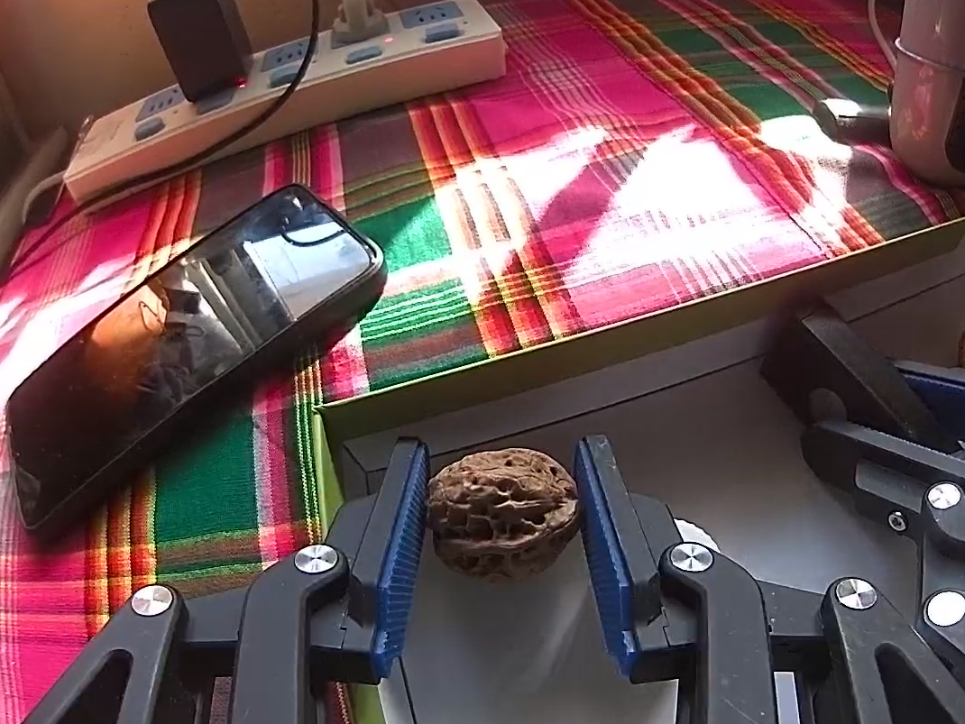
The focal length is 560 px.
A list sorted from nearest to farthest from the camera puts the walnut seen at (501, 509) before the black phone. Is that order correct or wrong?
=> correct
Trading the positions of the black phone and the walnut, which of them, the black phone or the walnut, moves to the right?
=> the black phone
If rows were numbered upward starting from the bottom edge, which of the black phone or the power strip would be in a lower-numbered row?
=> the black phone
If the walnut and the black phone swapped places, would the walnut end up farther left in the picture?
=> yes
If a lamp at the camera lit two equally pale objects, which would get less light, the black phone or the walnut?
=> the black phone
